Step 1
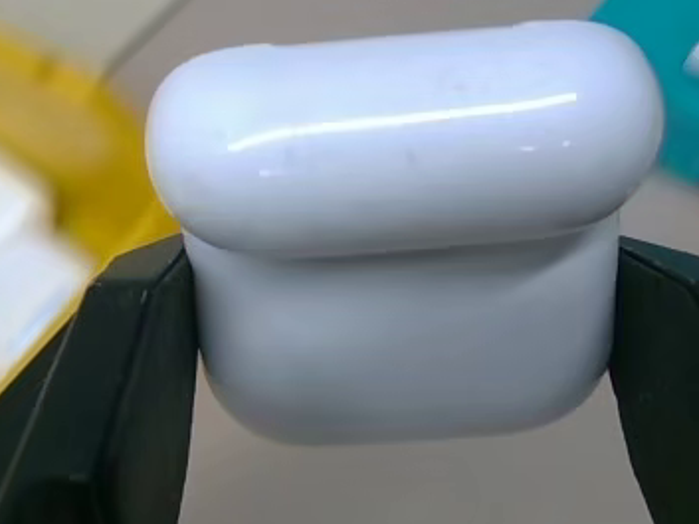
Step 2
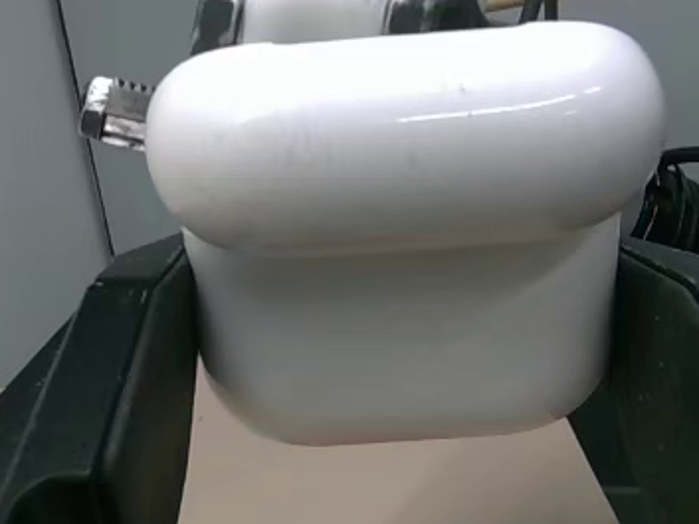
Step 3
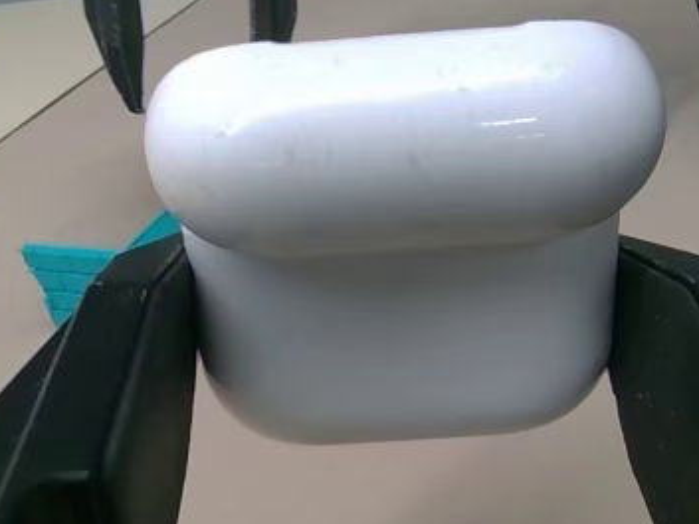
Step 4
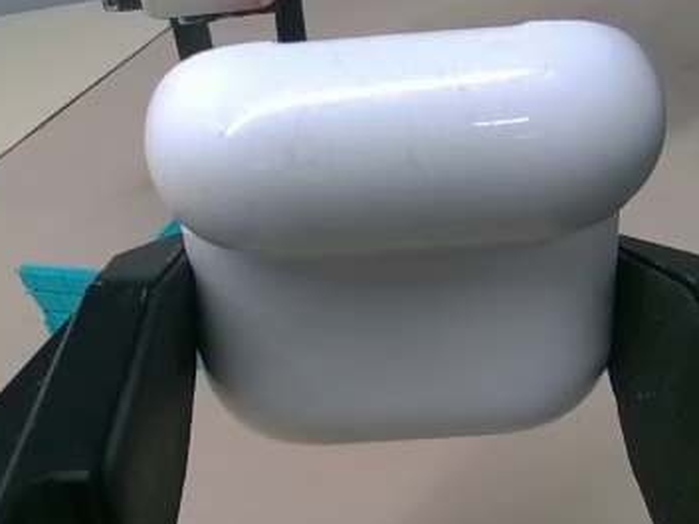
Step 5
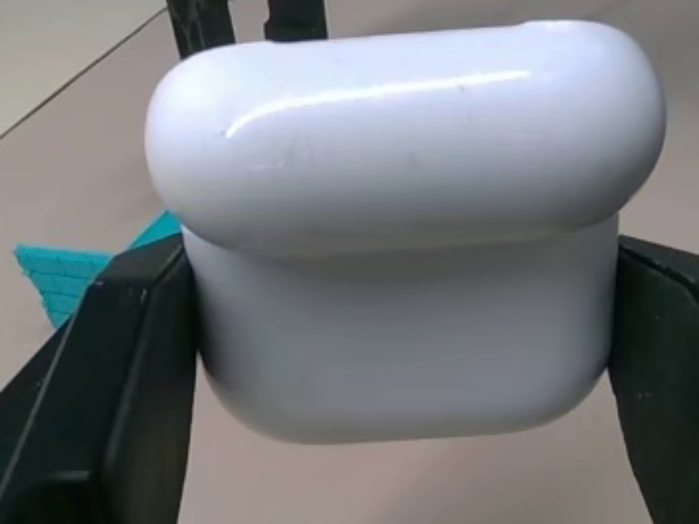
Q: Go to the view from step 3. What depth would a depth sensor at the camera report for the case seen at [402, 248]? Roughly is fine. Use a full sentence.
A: The estimated depth of the case seen at [402, 248] from the camera is 3 inches.
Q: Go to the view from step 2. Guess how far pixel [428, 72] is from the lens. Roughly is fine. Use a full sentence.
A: Measured from the camera, pixel [428, 72] is 3 inches away.
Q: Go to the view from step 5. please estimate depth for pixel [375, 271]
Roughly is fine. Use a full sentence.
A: The range from the camera to pixel [375, 271] is 3 inches.
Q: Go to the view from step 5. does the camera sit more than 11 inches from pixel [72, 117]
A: Yes
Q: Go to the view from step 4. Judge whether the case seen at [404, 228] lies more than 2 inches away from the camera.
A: Yes
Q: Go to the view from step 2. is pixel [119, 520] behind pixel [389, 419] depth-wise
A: No
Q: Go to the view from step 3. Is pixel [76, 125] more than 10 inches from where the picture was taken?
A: Yes
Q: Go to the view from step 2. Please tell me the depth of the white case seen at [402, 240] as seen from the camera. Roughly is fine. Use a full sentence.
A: The z-distance from the camera to the white case seen at [402, 240] is 3 inches.
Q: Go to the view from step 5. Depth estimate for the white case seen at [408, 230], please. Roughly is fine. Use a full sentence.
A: The white case seen at [408, 230] lies at roughly 3 inches from the camera.
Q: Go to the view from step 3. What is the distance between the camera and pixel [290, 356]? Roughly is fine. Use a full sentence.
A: From where the picture was taken, pixel [290, 356] is about 3 inches away.
